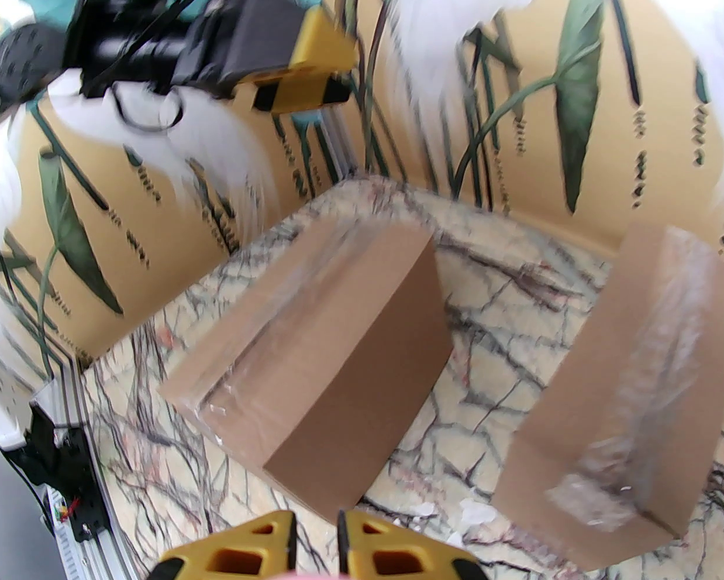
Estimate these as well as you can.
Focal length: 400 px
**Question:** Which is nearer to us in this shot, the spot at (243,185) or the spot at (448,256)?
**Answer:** the spot at (448,256)

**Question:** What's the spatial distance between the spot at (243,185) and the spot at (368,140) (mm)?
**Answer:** 272 millimetres

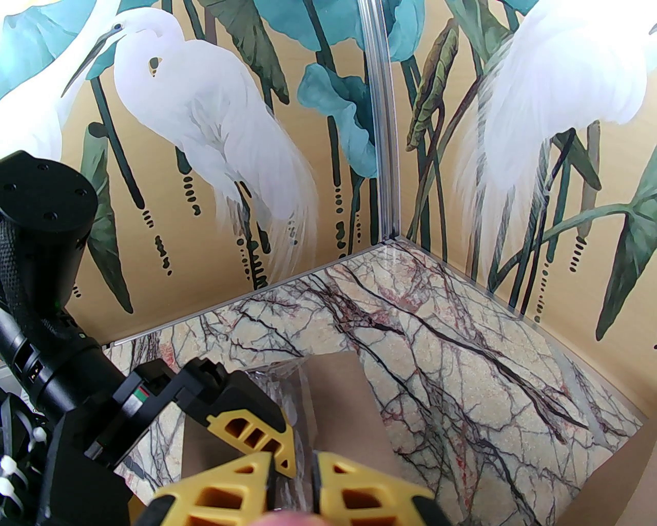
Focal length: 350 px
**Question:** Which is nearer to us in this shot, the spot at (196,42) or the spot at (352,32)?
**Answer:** the spot at (196,42)

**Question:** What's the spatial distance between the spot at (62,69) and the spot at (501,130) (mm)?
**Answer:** 690 millimetres

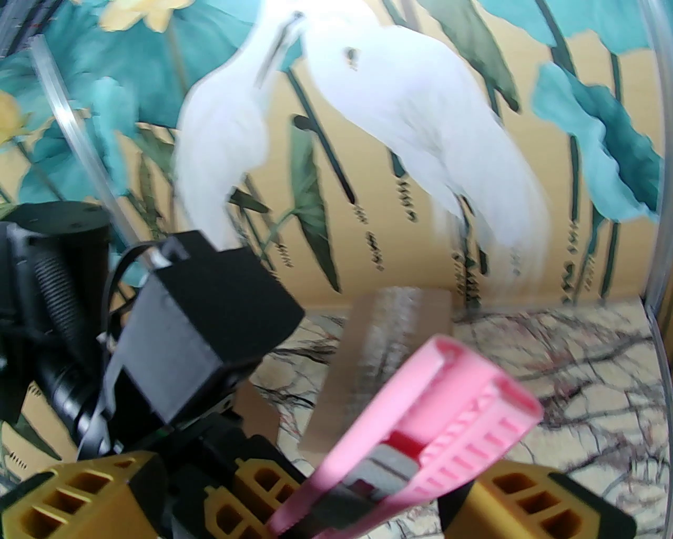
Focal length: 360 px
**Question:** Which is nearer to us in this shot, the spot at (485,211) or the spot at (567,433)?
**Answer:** the spot at (567,433)

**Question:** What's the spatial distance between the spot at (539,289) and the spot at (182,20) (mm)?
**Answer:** 788 millimetres

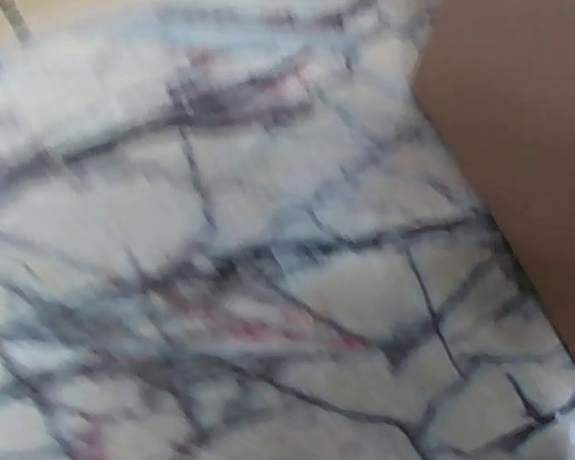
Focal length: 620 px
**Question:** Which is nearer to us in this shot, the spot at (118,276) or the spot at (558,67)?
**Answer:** the spot at (558,67)

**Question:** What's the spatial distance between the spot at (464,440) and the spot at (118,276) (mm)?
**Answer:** 207 millimetres

